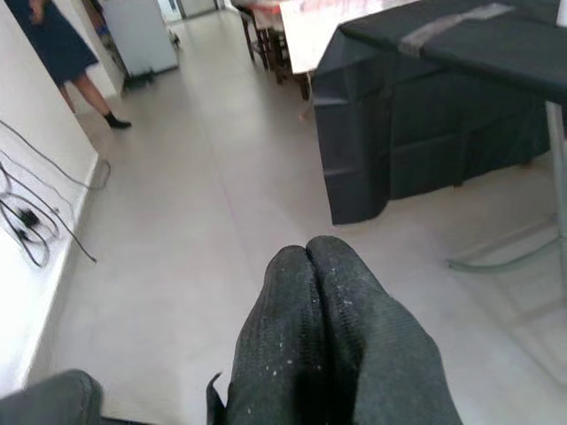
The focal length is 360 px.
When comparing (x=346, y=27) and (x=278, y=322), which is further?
(x=346, y=27)

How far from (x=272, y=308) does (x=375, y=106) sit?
928 mm

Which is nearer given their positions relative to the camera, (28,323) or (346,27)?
(346,27)

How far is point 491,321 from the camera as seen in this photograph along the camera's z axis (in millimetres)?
889

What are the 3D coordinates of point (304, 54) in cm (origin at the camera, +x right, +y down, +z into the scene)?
(4.0, -53.2, 116.4)

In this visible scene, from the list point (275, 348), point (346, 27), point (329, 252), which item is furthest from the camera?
point (346, 27)

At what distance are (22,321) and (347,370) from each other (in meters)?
1.275

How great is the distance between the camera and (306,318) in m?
0.066

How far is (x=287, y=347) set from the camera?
0.061 m

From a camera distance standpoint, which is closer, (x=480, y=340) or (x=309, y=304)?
(x=309, y=304)

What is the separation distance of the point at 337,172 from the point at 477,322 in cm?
51.7

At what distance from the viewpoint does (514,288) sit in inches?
37.41

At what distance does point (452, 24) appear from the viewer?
687mm

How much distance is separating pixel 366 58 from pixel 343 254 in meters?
0.872

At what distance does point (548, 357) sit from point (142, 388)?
969mm

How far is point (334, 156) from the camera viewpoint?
95.8cm

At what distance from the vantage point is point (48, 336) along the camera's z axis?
1085 mm

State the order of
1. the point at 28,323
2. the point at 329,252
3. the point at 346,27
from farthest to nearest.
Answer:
the point at 28,323 > the point at 346,27 > the point at 329,252

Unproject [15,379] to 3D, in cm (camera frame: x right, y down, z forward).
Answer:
(-74.0, 43.0, 95.5)

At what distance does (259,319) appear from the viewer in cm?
6.9

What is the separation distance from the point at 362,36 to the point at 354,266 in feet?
2.713

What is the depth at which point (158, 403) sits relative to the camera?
869 millimetres

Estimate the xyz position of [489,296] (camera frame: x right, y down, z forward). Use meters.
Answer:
(0.516, 0.205, 0.942)
